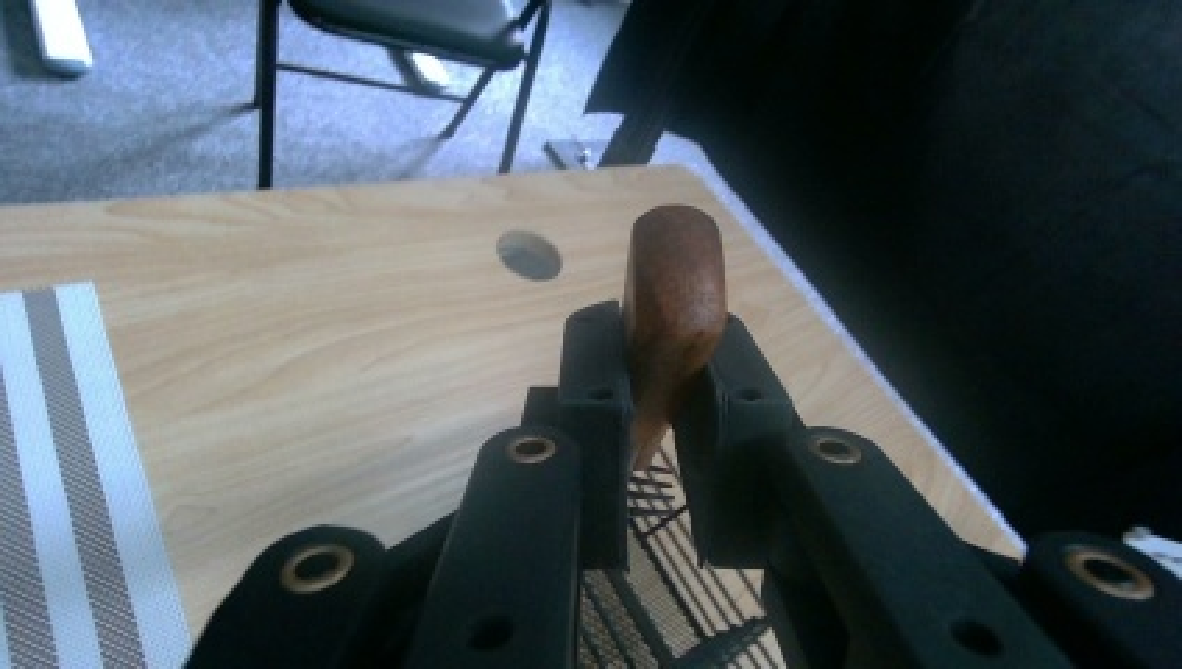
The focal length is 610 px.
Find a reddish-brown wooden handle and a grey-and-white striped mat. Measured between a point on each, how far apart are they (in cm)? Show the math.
Reddish-brown wooden handle: at (673, 316), depth ≈ 8.1 cm
Grey-and-white striped mat: at (65, 461), depth ≈ 24.7 cm
Difference in the image plane ≈ 23.4 cm
Depth difference = 24.7 - 8.1 = 16.6 cm
Straight-line distance = √(difference in the image plane² + depth difference²) = √(23.4² + 16.6²) = 28.7 cm
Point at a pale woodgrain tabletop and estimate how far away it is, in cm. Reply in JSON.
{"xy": [347, 347], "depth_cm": 33.4}
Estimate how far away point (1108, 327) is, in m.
1.02
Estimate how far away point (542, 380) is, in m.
0.38
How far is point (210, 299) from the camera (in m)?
0.32
